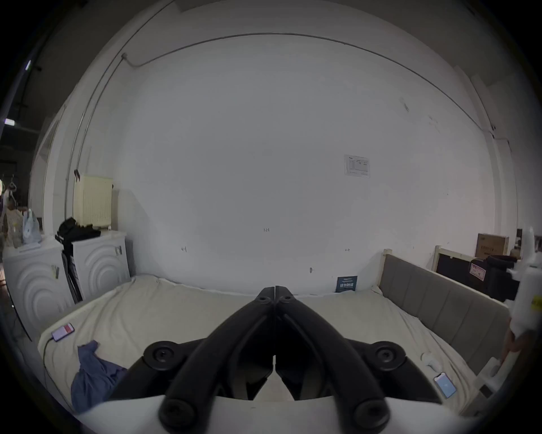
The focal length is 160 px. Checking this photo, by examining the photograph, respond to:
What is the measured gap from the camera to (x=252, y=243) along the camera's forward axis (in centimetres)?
110.4

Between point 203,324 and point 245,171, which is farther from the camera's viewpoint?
point 245,171

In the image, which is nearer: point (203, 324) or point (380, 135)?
point (203, 324)

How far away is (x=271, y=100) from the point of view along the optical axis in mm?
1053

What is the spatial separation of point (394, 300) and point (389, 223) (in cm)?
61.0

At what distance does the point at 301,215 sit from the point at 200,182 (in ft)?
2.542

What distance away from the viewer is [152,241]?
3.690 ft

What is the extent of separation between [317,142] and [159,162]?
4.232 feet

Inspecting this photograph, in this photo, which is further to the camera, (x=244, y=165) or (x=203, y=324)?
(x=244, y=165)

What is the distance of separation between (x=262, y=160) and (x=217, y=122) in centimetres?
50.0

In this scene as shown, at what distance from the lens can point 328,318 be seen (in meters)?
0.745

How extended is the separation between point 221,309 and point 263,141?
1.135m

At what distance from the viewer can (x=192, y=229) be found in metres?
1.110

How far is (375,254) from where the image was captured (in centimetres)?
108.9

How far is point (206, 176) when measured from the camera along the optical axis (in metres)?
1.093

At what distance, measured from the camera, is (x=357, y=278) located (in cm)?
109.7

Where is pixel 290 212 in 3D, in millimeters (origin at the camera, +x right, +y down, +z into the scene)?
(134, -39, 1092)

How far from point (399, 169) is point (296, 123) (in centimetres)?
96.0

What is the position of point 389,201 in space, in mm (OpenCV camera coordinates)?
(960, -131, 1072)

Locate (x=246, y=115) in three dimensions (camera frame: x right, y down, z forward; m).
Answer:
(-0.189, -0.782, 1.065)

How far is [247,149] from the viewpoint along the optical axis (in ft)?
3.541
